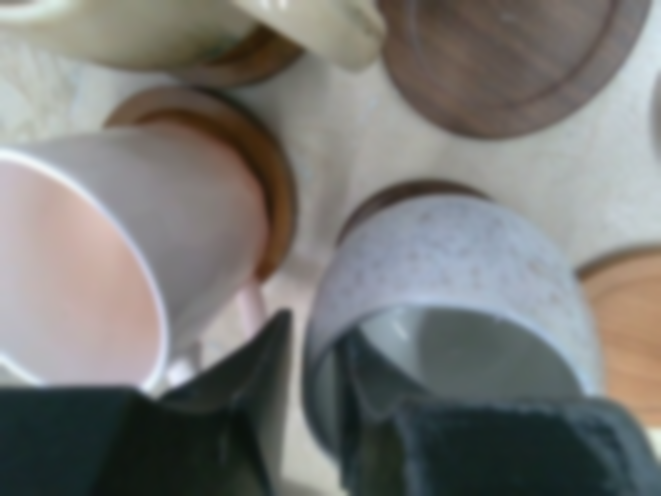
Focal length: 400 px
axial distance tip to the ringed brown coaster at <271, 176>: 66 millimetres
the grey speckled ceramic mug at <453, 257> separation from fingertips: 63 millimetres
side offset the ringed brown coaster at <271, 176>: 21 millimetres left
